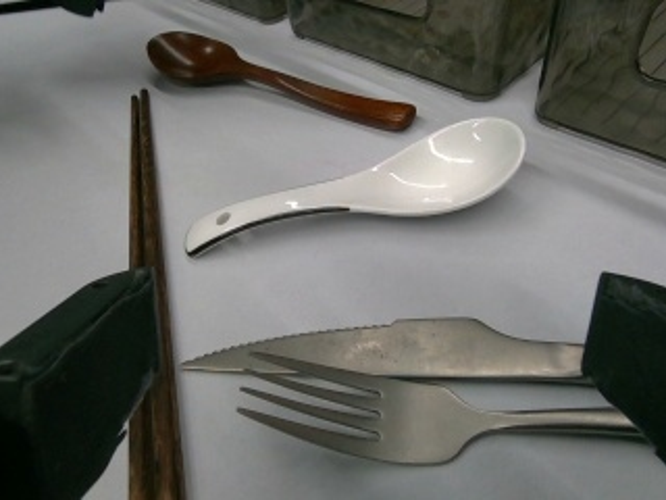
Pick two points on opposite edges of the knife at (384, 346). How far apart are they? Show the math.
Physical span ≈ 1.6 cm
Edges: (383, 374), (385, 326)
Span in pixels = √((385 − 383)² + (374 − 326)²) = 48 px
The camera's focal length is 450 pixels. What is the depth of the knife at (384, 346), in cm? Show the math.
Depth = focal length × physical span ÷ span in pixels = 450 × 1.6 ÷ 48 = 15.0 cm
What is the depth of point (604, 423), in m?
0.115
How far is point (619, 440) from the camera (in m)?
0.113
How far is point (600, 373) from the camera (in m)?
0.085
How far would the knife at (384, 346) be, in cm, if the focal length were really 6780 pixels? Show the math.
Depth = focal length × physical span ÷ span in pixels = 6780 × 1.6 ÷ 48 = 226.0 cm
